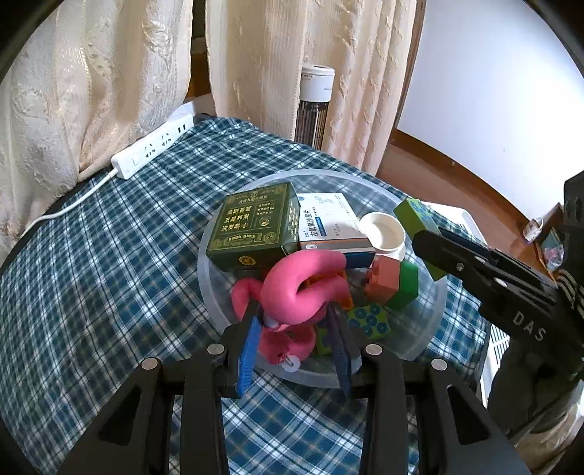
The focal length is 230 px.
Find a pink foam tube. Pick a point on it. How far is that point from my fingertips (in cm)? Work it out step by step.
Where the fingertips would meet: pixel (292, 306), depth ~ 13.1 cm
Pink foam tube: pixel (287, 306), depth ~ 10.3 cm
Forward = object depth - fingertip depth = 10.3 - 13.1 = -2.8 cm
Right of the fingertips ~ -0.3 cm
Down from the fingertips ~ -0.7 cm
Total distance = sqrt(forward**2 + right**2 + down**2) = sqrt((-2.8)**2 + (-0.3)**2 + (-0.7)**2) = 2.9 cm
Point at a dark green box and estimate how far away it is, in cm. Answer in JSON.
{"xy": [256, 226], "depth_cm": 16.3}
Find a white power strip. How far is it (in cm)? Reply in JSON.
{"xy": [132, 159], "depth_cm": 27.9}
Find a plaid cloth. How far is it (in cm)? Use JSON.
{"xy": [102, 292], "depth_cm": 17.0}
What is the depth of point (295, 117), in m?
0.491
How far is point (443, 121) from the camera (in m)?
1.649
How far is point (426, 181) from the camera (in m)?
1.724
